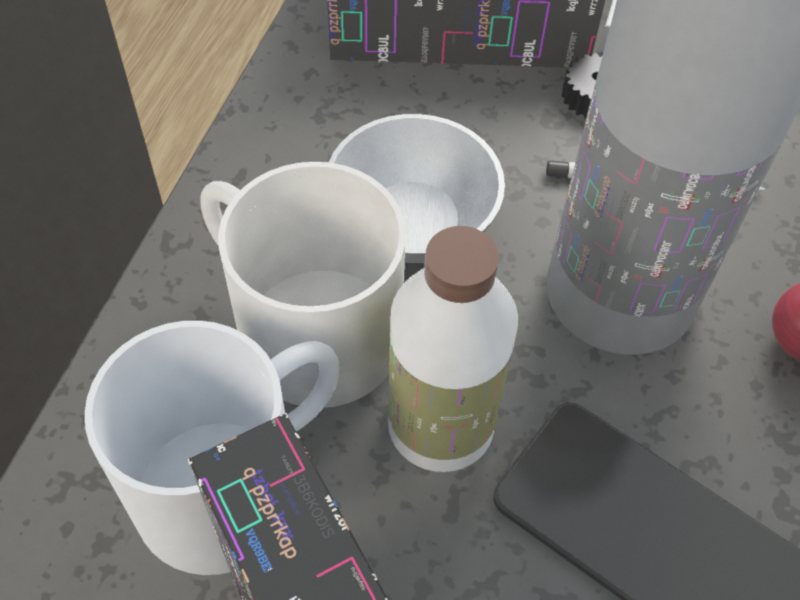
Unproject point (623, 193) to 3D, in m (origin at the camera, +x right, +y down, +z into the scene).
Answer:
(0.103, -0.049, 0.461)

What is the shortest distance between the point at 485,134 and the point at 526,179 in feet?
0.146

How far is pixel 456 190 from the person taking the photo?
2.016ft

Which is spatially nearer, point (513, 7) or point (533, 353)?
point (533, 353)

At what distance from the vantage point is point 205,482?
1.053 ft

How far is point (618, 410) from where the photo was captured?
21.39 inches

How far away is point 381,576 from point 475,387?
114 mm

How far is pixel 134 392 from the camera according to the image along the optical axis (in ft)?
1.531

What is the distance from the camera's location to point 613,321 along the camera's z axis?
1.767 feet

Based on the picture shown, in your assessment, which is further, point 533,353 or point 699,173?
point 533,353

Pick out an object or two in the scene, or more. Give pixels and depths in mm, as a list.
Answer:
- mug (313,262): 577 mm
- bowl (428,174): 621 mm

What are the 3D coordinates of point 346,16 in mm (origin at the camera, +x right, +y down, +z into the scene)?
(-35, -184, 652)

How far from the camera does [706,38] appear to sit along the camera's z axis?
1.228 feet

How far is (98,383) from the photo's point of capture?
431 mm

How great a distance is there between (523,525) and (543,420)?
0.208 ft

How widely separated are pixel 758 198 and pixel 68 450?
0.434 meters

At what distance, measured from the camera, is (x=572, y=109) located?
663 mm

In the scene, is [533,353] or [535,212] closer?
[533,353]
